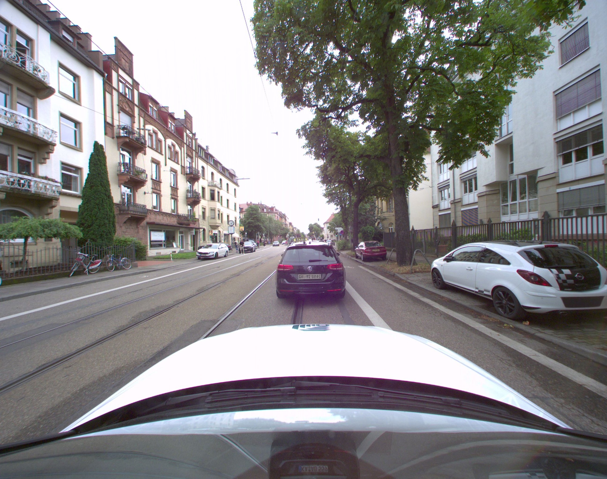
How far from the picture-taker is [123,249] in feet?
62.7

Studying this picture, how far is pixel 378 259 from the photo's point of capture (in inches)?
644

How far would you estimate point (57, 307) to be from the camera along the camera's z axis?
5729 millimetres

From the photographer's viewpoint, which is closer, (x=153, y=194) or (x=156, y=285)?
(x=156, y=285)

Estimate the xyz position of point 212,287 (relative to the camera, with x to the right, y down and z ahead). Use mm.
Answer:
(-3188, 1640, 7601)

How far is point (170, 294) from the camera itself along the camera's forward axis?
6744 millimetres

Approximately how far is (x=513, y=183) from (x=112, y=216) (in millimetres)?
27456

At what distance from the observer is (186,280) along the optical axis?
9309 millimetres

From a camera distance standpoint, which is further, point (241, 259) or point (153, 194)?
point (153, 194)

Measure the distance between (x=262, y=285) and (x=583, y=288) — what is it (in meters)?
7.33

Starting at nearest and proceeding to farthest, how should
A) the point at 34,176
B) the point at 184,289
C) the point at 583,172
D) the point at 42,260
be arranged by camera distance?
the point at 184,289 < the point at 583,172 < the point at 34,176 < the point at 42,260

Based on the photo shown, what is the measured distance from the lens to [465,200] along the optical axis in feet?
70.2

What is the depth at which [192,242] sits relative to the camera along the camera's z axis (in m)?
34.2

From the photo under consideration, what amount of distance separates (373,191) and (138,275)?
61.1 ft

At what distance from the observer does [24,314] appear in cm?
526

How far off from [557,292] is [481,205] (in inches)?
737

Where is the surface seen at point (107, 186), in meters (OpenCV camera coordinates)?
(-11.96, -3.03, 13.55)

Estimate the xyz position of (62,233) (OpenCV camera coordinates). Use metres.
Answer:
(-11.88, -0.22, 11.02)

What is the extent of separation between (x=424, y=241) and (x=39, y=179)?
26.4 m

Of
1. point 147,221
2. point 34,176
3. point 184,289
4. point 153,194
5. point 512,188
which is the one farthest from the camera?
point 153,194

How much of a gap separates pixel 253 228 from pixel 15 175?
200 feet

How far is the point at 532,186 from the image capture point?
54.7 ft

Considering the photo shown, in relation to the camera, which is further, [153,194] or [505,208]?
[153,194]
